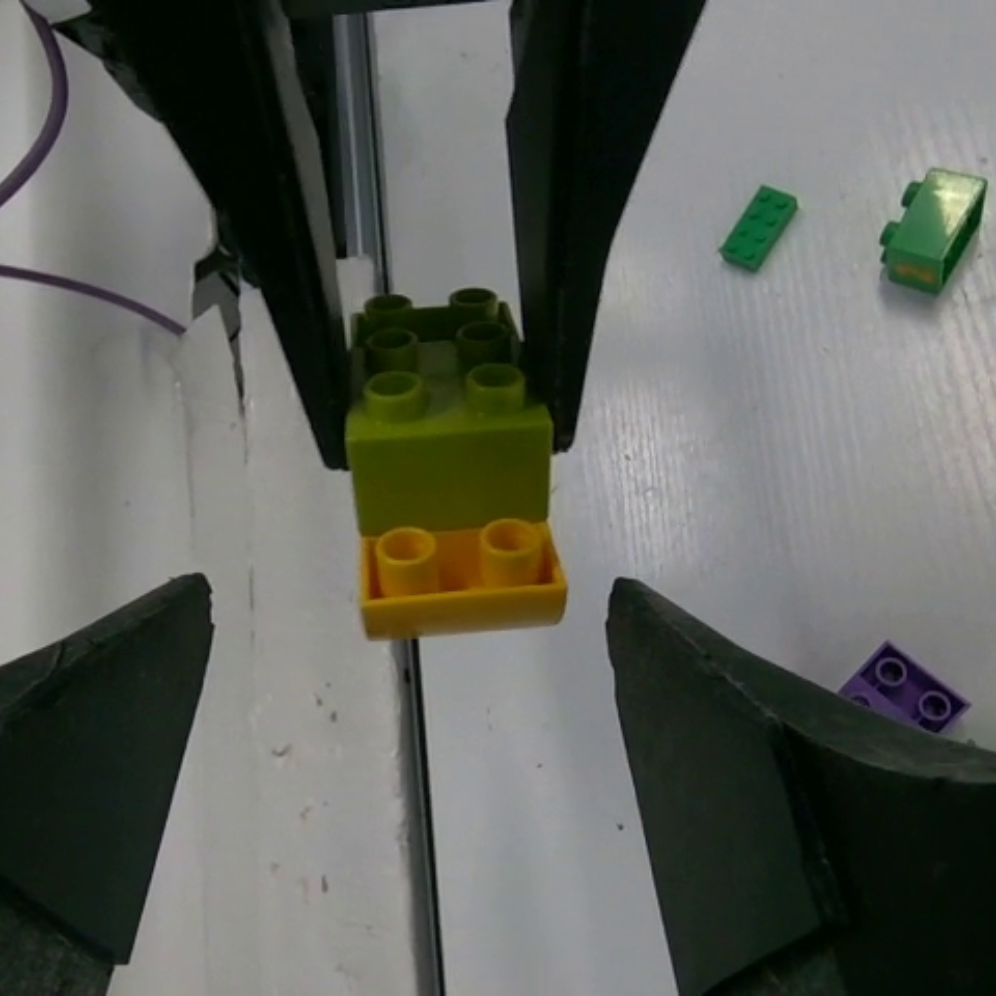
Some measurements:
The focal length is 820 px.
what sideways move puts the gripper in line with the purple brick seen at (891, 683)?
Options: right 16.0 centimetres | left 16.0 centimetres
right 16.0 centimetres
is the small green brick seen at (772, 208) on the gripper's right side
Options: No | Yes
Yes
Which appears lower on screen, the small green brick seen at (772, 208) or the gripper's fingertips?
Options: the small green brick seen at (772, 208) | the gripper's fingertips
the gripper's fingertips
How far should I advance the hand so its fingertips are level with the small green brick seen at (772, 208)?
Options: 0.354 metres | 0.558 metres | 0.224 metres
0.224 metres
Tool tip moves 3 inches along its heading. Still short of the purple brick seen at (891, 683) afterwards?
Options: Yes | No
No
